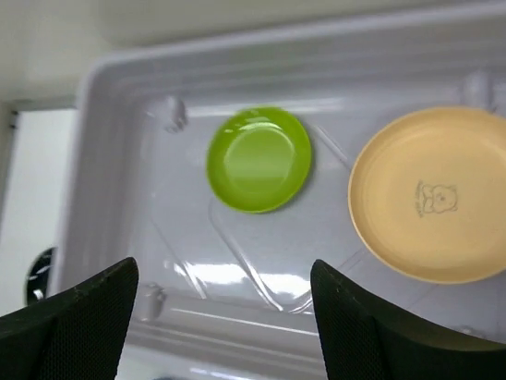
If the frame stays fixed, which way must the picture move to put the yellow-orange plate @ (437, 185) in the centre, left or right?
Left.
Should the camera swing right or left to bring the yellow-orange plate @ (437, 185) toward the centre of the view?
Right.
